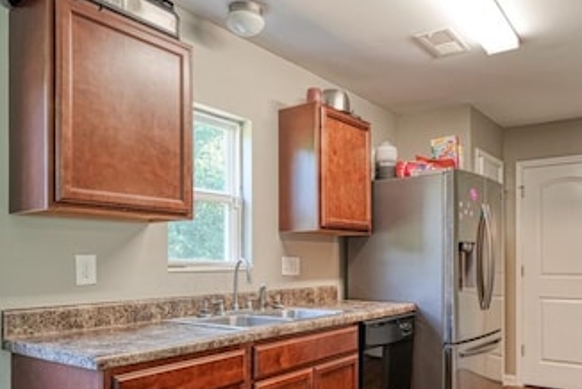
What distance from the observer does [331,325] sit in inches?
97.3

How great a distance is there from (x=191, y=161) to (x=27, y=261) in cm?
74

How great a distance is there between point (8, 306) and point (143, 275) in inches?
23.2

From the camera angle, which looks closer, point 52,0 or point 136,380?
point 136,380

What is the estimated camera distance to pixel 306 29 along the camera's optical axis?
9.61 ft

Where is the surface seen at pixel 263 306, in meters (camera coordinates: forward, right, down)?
(2.91, -0.15, 0.64)

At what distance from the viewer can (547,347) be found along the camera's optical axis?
4.32 meters

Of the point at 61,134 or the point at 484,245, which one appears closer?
the point at 61,134

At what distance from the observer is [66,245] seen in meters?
2.17

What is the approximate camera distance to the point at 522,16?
2.67 m

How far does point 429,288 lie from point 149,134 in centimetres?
190

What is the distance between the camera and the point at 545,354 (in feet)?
14.2

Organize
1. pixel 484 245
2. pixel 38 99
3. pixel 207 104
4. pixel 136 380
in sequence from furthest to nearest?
pixel 484 245, pixel 207 104, pixel 38 99, pixel 136 380

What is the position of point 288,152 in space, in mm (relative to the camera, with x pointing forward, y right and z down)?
(3210, -5, -241)

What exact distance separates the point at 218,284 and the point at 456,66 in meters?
2.02

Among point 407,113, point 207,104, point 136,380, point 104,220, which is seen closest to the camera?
point 136,380

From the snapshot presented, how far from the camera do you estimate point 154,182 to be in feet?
7.12

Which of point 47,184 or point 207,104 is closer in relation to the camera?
point 47,184

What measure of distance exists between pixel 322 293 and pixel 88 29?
205 cm

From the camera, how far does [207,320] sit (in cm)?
250

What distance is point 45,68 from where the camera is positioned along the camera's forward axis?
75.5 inches

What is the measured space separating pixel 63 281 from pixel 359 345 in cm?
146

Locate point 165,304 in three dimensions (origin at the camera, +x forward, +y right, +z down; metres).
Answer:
(2.45, -0.58, 0.52)
